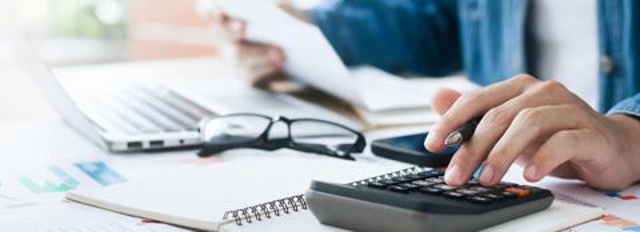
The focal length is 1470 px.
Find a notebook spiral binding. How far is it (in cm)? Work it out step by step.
Pixel: (298, 202)
Edge pixels: (223, 218), (428, 170)
Apparent size = sqrt((428 - 223)**2 + (218 - 170)**2) = 211 px
Physical size ~ 13.3 cm
Distance from the camera = focal length * physical size / apparent size = 1470 * 13.3 / 211 = 92.7 cm
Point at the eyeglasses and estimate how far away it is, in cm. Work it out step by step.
Pixel: (279, 136)
Edge pixels: (200, 131), (366, 142)
Apparent size = sqrt((366 - 200)**2 + (142 - 131)**2) = 166 px
Physical size ~ 13.3 cm
Distance from the camera = focal length * physical size / apparent size = 1470 * 13.3 / 166 = 117.8 cm
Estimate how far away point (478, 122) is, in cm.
101.1
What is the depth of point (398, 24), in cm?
165.6
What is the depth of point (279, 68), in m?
1.428
